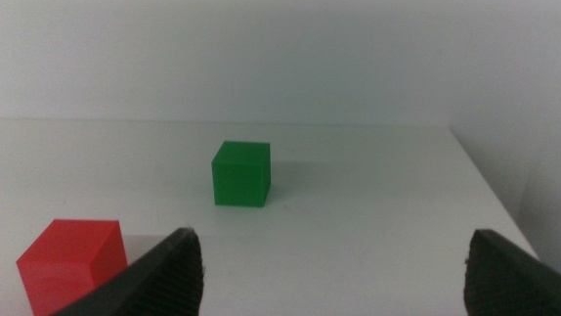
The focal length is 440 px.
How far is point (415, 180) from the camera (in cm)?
54.0
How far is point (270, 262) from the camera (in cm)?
39.0
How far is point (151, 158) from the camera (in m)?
0.55
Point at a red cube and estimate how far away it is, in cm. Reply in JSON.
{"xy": [71, 263], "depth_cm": 31.5}
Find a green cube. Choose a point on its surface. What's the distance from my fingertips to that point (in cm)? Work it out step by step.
Where the fingertips would meet: at (337, 256), depth ≈ 11.9 cm
Green cube: at (240, 173), depth ≈ 45.6 cm
Forward = object depth − fingertip depth = 45.6 − 11.9 = 33.7 cm
Right of the fingertips ≈ -8.1 cm
Down from the fingertips ≈ 0.4 cm
Total distance = √(forward² + right² + down²) = √(33.7² + (-8.1)² + 0.4²) = 34.7 cm
